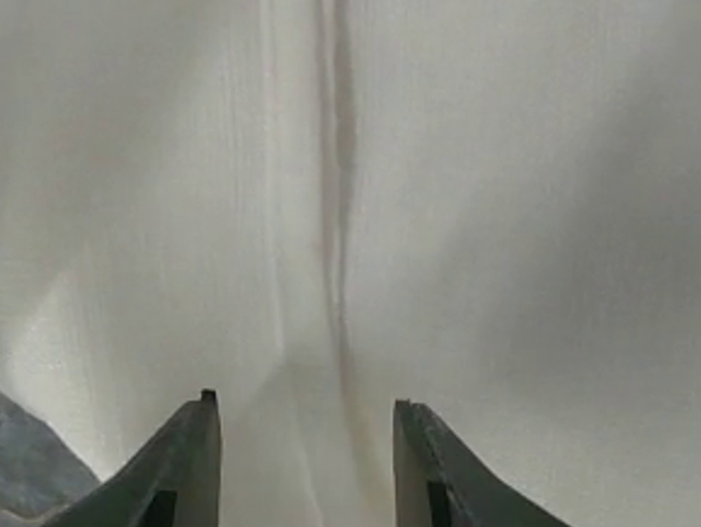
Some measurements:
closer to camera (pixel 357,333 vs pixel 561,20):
pixel 561,20
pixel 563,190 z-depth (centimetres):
15
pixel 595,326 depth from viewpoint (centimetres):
16
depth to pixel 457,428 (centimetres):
17
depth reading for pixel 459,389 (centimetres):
17
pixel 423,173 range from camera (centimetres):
16
